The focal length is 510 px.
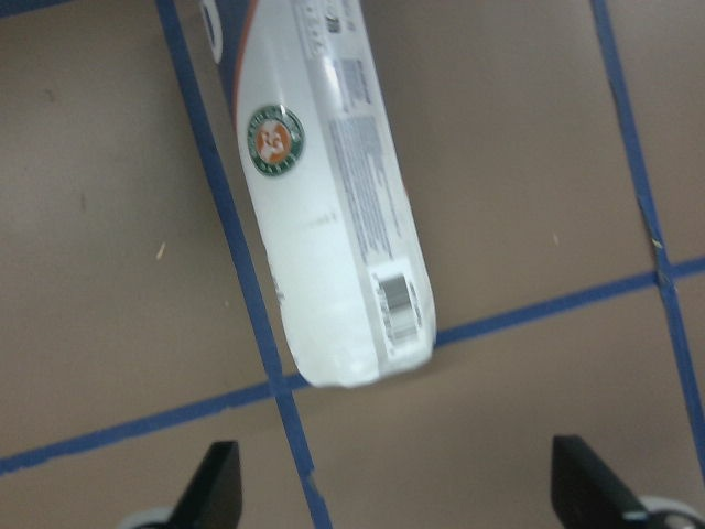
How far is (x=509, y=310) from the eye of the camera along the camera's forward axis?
305 millimetres

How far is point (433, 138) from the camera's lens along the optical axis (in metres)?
0.297

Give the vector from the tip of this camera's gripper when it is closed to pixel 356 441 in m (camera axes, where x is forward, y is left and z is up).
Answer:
(0.140, 0.011, -0.045)

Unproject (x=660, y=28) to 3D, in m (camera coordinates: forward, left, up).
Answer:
(0.306, -0.184, 0.143)

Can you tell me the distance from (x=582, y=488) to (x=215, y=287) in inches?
8.52

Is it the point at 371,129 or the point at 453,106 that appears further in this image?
the point at 453,106

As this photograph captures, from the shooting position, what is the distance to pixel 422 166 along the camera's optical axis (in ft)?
0.974

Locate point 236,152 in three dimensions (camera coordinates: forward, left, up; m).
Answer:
(0.287, 0.066, 0.064)

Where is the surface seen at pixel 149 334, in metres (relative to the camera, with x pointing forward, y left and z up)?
(0.287, 0.115, -0.038)

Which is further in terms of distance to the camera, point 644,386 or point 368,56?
point 644,386

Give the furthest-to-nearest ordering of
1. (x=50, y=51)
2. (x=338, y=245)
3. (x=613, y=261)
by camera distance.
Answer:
(x=613, y=261) > (x=50, y=51) > (x=338, y=245)

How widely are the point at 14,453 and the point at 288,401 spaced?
15.4cm

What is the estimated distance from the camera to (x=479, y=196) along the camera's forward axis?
0.300 meters

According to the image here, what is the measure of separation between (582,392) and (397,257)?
0.167 meters

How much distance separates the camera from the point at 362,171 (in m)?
0.222

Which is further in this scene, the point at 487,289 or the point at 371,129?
the point at 487,289

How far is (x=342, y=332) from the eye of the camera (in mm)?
224

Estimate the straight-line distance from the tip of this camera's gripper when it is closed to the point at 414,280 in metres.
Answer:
0.090

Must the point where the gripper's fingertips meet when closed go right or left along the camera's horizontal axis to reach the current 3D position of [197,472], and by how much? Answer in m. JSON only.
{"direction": "left", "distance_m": 0.051}

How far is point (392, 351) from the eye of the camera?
227 millimetres

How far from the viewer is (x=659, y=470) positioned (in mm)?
318

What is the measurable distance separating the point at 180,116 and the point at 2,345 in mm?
160

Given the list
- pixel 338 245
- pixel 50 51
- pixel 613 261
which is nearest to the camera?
pixel 338 245

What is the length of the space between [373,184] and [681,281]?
0.712 feet

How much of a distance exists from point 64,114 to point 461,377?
0.879 feet

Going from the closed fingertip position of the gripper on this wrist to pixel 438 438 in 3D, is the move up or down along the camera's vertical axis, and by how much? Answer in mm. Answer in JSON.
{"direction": "down", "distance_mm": 44}

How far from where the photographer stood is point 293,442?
297mm
